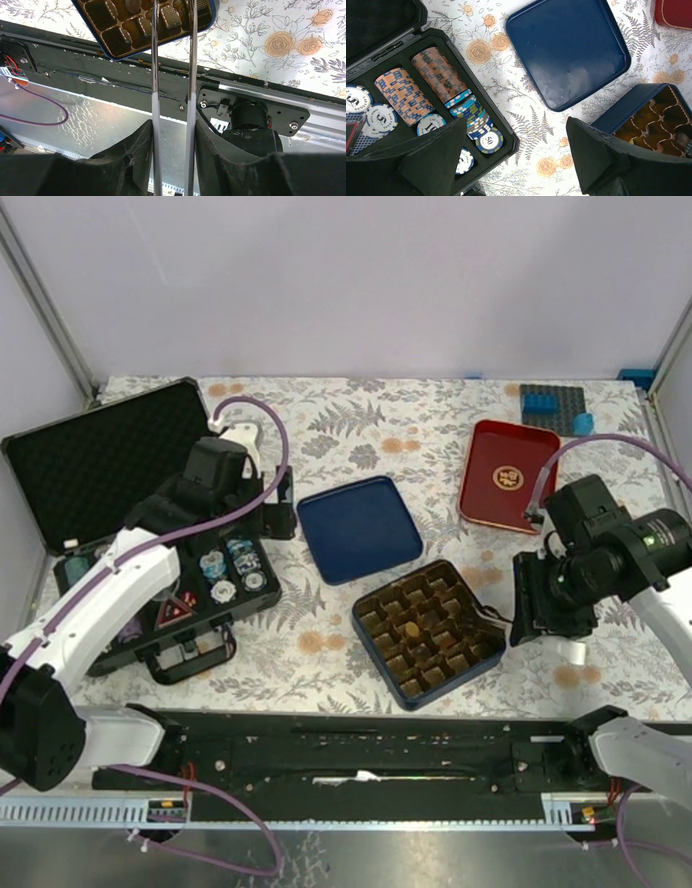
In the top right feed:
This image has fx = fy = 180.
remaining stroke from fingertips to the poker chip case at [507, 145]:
34 millimeters
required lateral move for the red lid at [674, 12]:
right
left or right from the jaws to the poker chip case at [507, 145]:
left
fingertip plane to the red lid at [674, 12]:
273 millimeters
